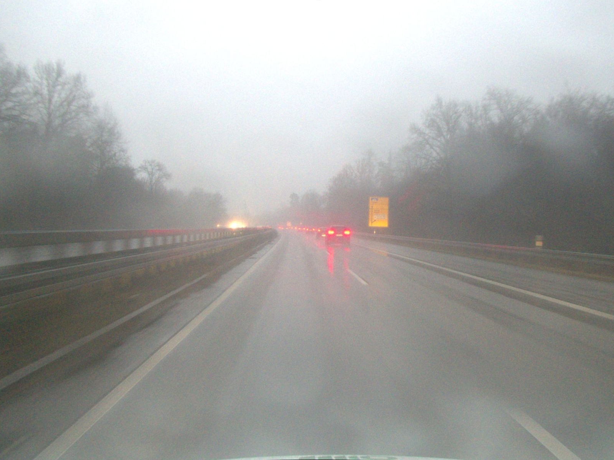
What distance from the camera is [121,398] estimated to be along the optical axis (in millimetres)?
5525

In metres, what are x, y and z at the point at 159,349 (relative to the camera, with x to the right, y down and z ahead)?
(-1.81, 1.41, 7.65)

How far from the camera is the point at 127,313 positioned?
9792mm

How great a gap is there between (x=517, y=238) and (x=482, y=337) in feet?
60.8

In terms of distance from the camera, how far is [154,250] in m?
16.7

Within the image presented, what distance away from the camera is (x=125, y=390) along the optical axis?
5.78 meters

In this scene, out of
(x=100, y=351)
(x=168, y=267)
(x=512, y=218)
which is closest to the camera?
(x=100, y=351)

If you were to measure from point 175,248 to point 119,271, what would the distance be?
24.7 ft

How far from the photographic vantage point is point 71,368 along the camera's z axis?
6.85m

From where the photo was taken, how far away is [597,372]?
668cm

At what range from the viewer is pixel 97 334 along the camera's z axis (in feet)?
26.9

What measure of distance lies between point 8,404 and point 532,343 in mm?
6341

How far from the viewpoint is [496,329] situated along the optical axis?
30.6 ft

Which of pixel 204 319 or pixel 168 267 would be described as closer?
pixel 204 319

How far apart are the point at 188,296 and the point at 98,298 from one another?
2.23 metres

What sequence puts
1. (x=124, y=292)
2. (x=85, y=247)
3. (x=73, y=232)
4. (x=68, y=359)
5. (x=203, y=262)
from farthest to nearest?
(x=203, y=262), (x=124, y=292), (x=85, y=247), (x=73, y=232), (x=68, y=359)

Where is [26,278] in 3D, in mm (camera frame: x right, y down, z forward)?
(-4010, 653, 8918)

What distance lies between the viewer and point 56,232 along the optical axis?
9.62 m

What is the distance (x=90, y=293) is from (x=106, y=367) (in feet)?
16.6

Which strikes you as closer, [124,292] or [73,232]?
[73,232]

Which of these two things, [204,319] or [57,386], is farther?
[204,319]

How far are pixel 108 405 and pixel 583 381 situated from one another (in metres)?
4.62

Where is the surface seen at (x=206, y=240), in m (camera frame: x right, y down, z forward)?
(-4.20, 0.44, 26.05)
